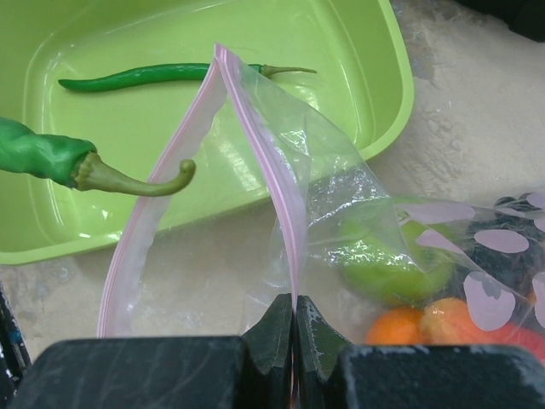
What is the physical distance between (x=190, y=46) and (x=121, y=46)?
7.5 cm

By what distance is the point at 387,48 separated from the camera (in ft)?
0.919

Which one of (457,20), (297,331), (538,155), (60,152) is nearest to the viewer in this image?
(297,331)

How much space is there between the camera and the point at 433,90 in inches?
13.43

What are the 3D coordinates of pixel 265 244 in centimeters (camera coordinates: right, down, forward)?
(-0.6, 3.4, 32.2)

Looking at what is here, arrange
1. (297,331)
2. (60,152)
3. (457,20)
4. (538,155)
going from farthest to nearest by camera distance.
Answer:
(457,20) → (538,155) → (60,152) → (297,331)

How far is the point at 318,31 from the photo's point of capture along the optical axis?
1.225ft

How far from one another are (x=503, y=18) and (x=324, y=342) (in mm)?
397

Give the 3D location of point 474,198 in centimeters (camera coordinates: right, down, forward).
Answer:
(17.5, -0.5, 30.6)

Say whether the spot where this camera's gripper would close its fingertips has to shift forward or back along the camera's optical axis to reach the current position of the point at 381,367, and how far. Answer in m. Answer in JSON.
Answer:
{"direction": "back", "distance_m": 0.114}

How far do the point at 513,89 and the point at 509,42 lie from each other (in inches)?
2.10

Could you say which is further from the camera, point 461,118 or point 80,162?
point 461,118

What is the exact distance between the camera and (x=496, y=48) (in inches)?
13.58

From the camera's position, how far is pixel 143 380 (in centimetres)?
3.2

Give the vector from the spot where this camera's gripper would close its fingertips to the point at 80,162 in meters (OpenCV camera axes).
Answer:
(-0.088, -0.055, 0.014)

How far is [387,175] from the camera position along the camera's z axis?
1.062 ft

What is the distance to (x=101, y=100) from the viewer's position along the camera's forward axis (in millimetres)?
387

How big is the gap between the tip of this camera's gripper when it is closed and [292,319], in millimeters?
38

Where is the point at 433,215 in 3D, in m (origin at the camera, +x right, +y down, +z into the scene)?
(0.105, 0.007, 0.233)

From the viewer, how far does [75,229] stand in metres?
0.347

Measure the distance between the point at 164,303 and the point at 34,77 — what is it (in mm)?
274

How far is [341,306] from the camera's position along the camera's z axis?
0.276m

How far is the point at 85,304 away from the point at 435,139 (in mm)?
342

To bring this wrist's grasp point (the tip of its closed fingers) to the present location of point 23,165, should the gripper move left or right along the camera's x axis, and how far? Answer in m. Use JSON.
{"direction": "left", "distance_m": 0.113}

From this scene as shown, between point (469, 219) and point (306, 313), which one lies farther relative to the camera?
point (469, 219)

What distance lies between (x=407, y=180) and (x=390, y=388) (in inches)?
12.29

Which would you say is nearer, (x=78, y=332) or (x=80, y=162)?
(x=80, y=162)
